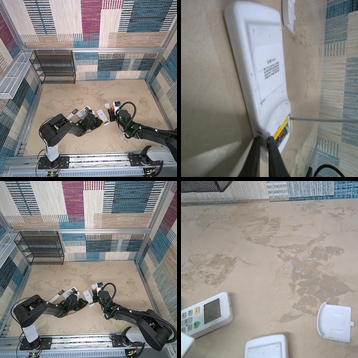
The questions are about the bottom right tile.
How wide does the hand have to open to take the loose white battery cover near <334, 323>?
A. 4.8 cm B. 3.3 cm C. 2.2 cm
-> A
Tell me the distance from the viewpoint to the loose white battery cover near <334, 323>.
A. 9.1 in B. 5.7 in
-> A
